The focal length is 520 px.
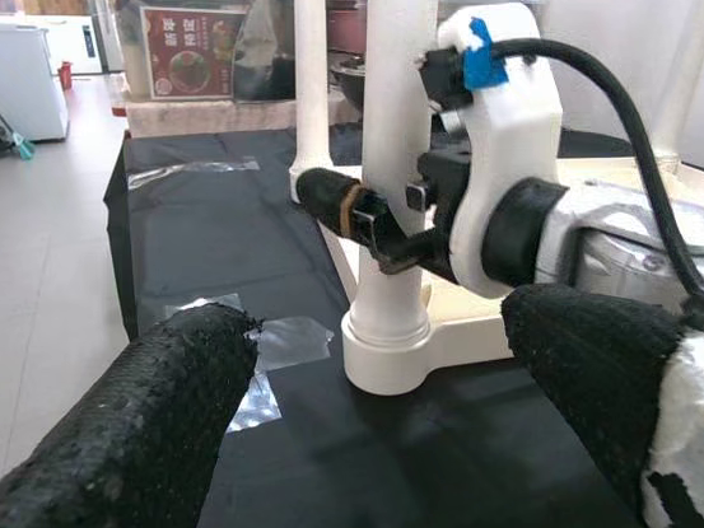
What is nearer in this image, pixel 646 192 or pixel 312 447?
pixel 646 192

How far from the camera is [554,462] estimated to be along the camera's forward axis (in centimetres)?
26.1

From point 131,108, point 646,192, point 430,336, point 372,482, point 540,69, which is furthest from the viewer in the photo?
point 131,108

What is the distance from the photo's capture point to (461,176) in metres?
0.213

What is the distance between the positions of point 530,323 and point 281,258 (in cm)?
39.5

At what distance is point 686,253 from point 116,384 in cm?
15.3

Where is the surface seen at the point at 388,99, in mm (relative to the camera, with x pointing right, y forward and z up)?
(18, 247, 78)

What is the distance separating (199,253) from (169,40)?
2.743ft

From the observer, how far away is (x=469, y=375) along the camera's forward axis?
32.6 centimetres

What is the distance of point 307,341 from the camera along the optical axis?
36.0 centimetres

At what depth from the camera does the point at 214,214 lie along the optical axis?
57.1cm

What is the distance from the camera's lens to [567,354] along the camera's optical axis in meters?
0.084

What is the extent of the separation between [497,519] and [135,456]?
217 mm

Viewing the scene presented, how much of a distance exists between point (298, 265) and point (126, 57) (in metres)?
0.943

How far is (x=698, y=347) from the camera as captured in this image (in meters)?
0.064

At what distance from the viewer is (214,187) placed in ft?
2.123

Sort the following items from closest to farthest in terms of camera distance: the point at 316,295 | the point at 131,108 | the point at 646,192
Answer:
1. the point at 646,192
2. the point at 316,295
3. the point at 131,108

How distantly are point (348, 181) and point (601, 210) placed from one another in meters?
0.122

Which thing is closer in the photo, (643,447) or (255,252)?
(643,447)

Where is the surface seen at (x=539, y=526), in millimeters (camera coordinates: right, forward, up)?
(87, 234, -121)

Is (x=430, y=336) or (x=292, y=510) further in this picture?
(x=430, y=336)

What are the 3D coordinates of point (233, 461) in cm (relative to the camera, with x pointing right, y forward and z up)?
(-6.0, 26.2, -10.0)

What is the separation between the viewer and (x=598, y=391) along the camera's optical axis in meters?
0.076
